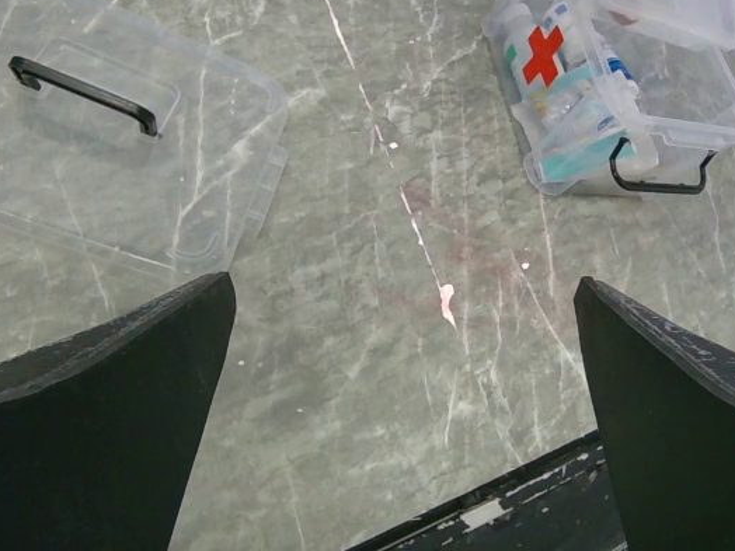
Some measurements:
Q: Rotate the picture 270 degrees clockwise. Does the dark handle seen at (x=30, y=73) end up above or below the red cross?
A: below
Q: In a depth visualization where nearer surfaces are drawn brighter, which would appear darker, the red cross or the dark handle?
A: the red cross
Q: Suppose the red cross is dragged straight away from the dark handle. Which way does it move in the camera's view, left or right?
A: right
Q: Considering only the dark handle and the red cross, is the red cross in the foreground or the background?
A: the background
